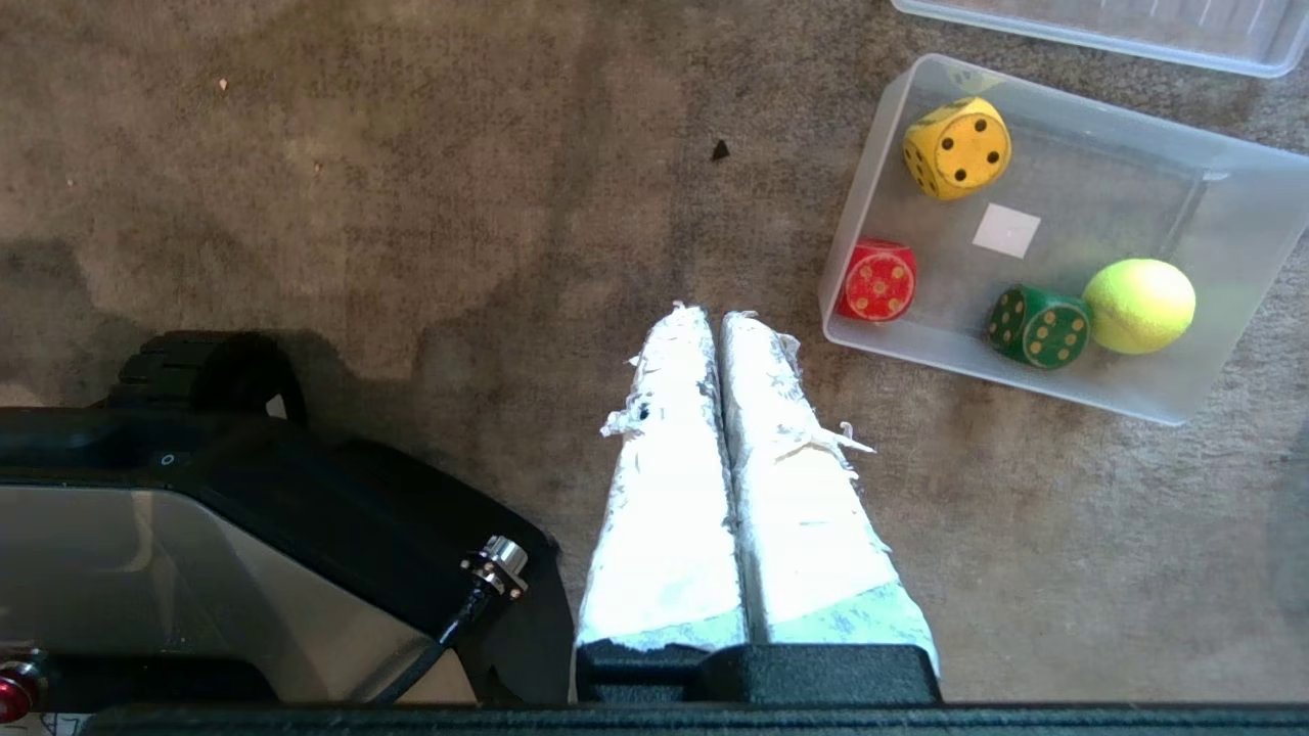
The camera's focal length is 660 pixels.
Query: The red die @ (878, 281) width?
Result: 4.8 centimetres
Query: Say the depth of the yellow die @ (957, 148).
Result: 40.5 centimetres
